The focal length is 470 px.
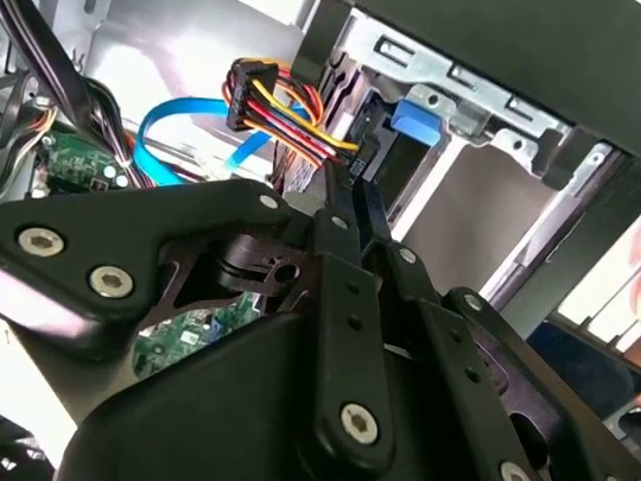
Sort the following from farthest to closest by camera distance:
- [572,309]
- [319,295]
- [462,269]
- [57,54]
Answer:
[572,309] → [462,269] → [57,54] → [319,295]

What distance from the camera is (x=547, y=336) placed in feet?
1.349

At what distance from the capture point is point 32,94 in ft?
0.829

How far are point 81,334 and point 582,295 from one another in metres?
0.428

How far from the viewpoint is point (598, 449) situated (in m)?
0.092

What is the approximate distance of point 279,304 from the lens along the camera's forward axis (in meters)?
0.120

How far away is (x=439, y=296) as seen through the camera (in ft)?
0.421

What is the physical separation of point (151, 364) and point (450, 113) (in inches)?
13.52

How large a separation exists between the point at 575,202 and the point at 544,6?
2.71 inches

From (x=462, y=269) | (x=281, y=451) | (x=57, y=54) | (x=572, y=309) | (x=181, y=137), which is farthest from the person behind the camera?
(x=572, y=309)

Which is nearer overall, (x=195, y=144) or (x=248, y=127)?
(x=248, y=127)

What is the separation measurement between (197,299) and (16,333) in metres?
0.042

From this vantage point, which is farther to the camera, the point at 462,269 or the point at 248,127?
the point at 462,269

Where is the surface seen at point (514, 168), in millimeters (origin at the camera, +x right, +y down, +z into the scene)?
(94, -35, 228)

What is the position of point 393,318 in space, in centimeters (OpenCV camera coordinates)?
(1.8, 1.9, 11.5)

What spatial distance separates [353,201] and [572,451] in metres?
0.094

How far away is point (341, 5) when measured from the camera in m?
0.130

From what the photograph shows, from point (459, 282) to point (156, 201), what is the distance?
0.184 m

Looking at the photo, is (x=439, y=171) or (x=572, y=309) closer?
(x=439, y=171)

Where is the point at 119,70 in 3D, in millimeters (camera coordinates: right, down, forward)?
(-130, -110, 296)

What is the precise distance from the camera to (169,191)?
0.100 metres

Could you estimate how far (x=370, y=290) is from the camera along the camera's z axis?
0.100 meters

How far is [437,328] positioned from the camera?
0.325ft
